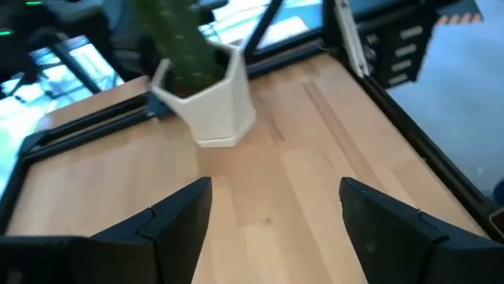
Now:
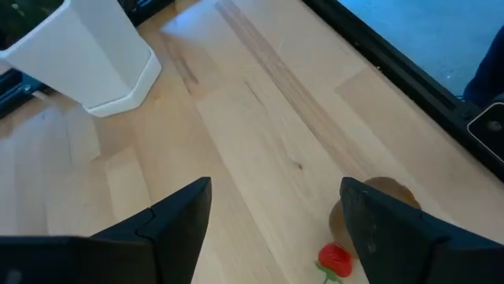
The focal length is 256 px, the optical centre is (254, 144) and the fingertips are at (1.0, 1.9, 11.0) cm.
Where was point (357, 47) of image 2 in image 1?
[409, 140]
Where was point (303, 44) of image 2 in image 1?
[368, 130]
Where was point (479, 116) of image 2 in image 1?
[499, 211]
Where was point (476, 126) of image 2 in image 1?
[496, 218]
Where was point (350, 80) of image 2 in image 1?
[403, 164]
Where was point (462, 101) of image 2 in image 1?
[490, 199]
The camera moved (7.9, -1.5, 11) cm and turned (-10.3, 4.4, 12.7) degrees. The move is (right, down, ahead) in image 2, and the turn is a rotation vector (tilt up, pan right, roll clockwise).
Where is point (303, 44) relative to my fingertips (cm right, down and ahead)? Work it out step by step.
Match in image 1: (368, 130)
Lens distortion: small
Without the rotation = (368, 130) rotated by (10.3, -4.4, -12.7) degrees = (338, 61)
Parallax in x = 338 - 303 = 35 px
Pixels from centre = 338 - 254 = 84 px
Depth = (focal length * move right - pixels from centre * move ahead) / parallax = (256 * 7.9 - 84 * 11) / 35 = (2022.4 - 924) / 35 = 1098.4 / 35 = 31.4 cm
Right of the camera = (x - centre x) * depth / focal length = (303 - 254) * 31.4 / 256 = 6.0 cm
Down from the camera = (y - centre y) * depth / focal length = (44 - 144) * 31.4 / 256 = -12.3 cm
Offset = (right, down, depth) - fingertips = (6.0, -12.3, 31.4) - (1.0, 1.9, 11.0) = (5.0, -14.2, 20.4) cm
Is that point where the fingertips would close? no
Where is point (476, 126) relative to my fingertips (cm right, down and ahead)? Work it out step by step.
Match in image 1: (496, 218)
Lens distortion: small
Without the rotation = (496, 218) rotated by (10.3, -4.4, -12.7) degrees = (462, 119)
Parallax in x = 462 - 476 = -14 px
Pixels from centre = 462 - 254 = 208 px
Depth = (focal length * move right - pixels from centre * move ahead) / parallax = (256 * 7.9 - 208 * 11) / (-14) = (2022.4 - 2288) / (-14) = -265.6 / (-14) = 19.0 cm
Right of the camera ≈ 16.8 cm
Down from the camera ≈ -1.4 cm
Offset = (right, down, depth) - fingertips = (16.8, -1.4, 19.0) - (1.0, 1.9, 11.0) = (15.8, -3.3, 8.0) cm
Is that point where the fingertips would close? no
